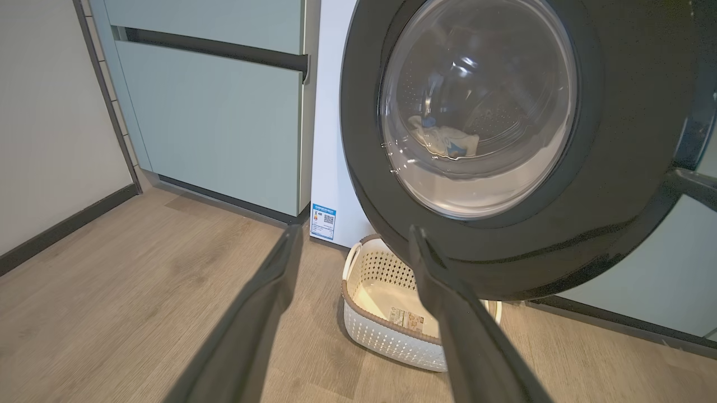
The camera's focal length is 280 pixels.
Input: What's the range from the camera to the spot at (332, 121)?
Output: The spot at (332, 121) sits about 579 millimeters away.
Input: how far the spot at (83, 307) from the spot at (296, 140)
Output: ~613 millimeters
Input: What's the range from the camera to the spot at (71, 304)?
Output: Roughly 594 millimeters from the viewpoint.
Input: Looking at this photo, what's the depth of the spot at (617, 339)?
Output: The spot at (617, 339) sits about 658 millimeters away.
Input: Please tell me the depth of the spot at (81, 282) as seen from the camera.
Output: 640 millimeters, roughly.
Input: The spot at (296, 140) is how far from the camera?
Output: 632 millimeters or so.
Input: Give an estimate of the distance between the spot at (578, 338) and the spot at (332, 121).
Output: Approximately 774 millimeters.
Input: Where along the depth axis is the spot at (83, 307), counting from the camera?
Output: Looks like 590 millimeters.
